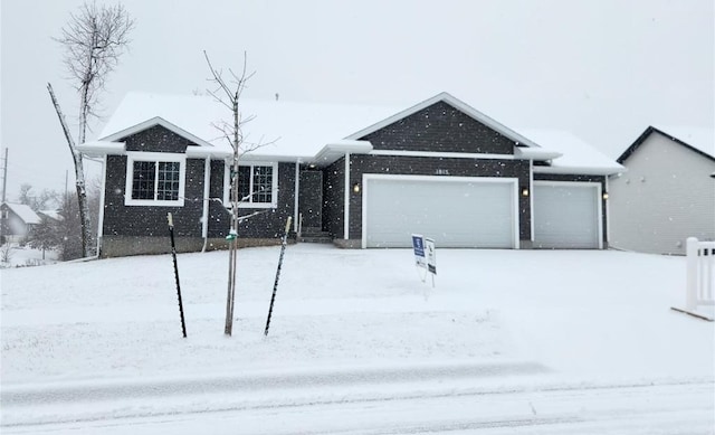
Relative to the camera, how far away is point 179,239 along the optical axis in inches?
579

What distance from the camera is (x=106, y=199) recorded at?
47.3 ft

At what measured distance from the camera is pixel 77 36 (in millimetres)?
21672

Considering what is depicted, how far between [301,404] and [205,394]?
977 mm

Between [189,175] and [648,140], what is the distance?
21.7 metres

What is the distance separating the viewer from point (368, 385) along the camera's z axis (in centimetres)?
450

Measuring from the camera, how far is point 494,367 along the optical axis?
194 inches

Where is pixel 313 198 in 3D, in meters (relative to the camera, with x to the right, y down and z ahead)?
(-1.71, -0.74, 17.23)

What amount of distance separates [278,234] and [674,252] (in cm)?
1800

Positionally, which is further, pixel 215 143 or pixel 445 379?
pixel 215 143

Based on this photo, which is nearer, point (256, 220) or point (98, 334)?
point (98, 334)

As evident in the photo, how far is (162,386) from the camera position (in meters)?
4.42

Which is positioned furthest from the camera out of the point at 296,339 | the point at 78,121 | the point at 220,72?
the point at 78,121

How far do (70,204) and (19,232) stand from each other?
30.0m

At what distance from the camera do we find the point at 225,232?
591 inches

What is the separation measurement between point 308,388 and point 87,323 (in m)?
3.75

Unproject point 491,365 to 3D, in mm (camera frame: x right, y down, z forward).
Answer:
(1490, 1646, 4961)

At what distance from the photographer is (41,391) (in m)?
4.32

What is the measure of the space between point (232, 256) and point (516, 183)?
442 inches

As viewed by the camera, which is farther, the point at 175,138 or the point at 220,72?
the point at 175,138

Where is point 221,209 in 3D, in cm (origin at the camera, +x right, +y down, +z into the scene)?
(-458, -26, 1498)

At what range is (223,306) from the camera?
725cm

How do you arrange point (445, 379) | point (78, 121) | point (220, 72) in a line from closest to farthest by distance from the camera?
point (445, 379), point (220, 72), point (78, 121)
